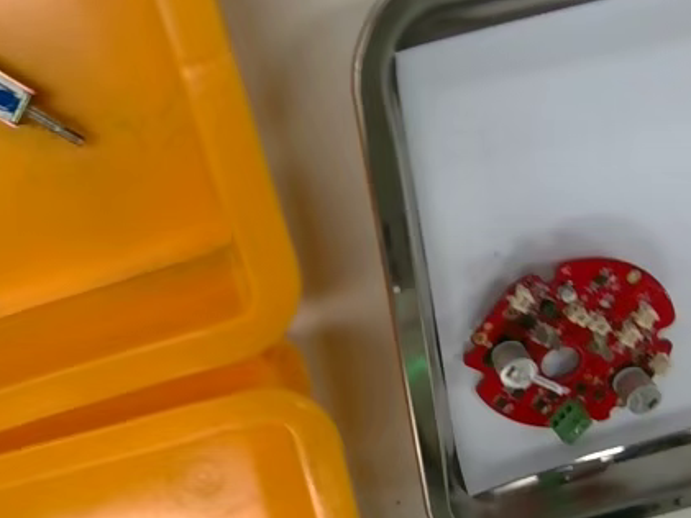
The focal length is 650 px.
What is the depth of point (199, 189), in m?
0.259
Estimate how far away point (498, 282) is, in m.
0.285
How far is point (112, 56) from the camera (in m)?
0.239
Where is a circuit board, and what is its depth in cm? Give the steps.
Pixel: (601, 320)
Edges: (490, 406), (654, 277)
Apparent span = √((654 - 490)² + (406 - 277)²) = 209 px
True span ≈ 9.1 cm
Depth = focal length × true span / apparent span = 650 × 9.1 / 209 = 28.3 cm
